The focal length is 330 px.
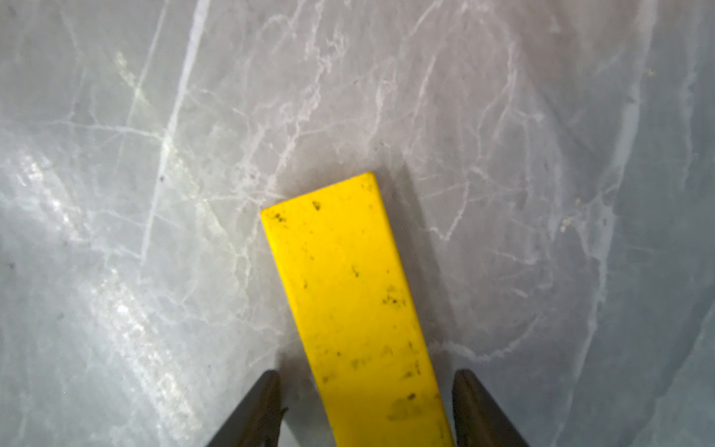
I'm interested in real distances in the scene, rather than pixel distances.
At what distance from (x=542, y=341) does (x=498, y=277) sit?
0.96 inches

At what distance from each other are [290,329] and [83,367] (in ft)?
0.190

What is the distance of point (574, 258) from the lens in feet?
0.332

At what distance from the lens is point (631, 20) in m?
0.092

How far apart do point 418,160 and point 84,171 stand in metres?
0.091

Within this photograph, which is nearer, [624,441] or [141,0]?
[141,0]

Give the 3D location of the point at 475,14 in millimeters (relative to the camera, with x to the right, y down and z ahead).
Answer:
(34, -56, 90)

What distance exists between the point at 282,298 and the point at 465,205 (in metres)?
0.059

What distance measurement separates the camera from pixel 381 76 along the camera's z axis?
0.299ft

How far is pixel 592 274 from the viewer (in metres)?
0.102

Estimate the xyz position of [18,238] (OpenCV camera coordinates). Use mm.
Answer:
(-91, 3, 93)

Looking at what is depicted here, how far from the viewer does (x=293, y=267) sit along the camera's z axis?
0.083 metres

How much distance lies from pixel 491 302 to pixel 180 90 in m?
0.106

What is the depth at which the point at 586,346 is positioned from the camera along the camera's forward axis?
10.5cm

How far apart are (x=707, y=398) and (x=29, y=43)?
22.6 cm

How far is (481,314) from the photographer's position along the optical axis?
0.102 meters

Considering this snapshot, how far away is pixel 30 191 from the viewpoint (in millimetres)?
91

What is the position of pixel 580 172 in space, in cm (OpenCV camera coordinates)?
(6.8, -1.5, 9.8)

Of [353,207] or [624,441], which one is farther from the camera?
[624,441]

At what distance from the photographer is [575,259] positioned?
10.1 centimetres
